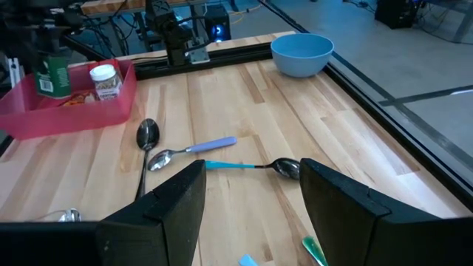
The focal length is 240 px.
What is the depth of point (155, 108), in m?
0.548
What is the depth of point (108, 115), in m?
0.491
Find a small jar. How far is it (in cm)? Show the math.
Location: (106, 77)
Edges: (101, 65), (113, 98)
Apparent span = sqrt((113 - 101)^2 + (98 - 65)^2) = 35 px
Actual span ≈ 6.6 cm
Distance from the camera = focal length * actual span / apparent span = 240 * 6.6 / 35 = 45.3 cm
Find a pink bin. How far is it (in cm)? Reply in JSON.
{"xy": [28, 122], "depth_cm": 47.0}
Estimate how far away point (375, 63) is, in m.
2.385
